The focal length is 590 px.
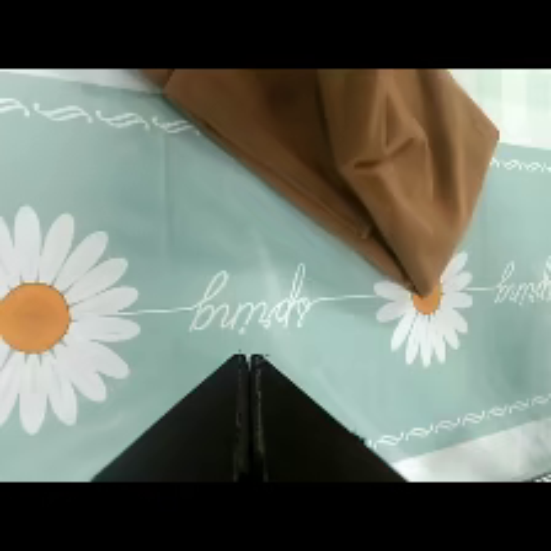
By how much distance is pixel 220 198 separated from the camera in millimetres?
386

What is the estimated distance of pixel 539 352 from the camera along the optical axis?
58.1 centimetres

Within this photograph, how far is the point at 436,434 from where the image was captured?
49.2 cm

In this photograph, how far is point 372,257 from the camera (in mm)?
458

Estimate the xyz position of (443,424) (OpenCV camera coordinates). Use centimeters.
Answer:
(15.8, 11.7, 49.8)

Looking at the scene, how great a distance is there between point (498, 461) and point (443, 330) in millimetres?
141

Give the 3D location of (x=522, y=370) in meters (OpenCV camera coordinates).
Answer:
(0.254, 0.081, 0.564)

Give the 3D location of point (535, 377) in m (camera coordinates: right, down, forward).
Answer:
(0.271, 0.090, 0.575)

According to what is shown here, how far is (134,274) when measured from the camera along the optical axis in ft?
1.147

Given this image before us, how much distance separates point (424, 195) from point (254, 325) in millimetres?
182

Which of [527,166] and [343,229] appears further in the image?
[527,166]

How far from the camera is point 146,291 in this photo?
1.159 ft

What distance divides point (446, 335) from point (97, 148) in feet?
1.068

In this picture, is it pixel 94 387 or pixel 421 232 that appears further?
pixel 421 232

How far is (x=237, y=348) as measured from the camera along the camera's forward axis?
38.7 centimetres

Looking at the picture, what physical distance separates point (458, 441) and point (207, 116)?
34.3 centimetres

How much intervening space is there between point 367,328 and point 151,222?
0.190 metres

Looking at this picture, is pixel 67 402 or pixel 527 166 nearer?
pixel 67 402

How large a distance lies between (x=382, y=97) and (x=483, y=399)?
0.282m

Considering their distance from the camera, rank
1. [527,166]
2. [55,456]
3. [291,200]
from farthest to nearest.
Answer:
[527,166] > [291,200] > [55,456]

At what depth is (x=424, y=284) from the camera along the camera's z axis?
1.568 ft

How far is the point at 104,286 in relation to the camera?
33.9cm

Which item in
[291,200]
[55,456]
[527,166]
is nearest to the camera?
[55,456]
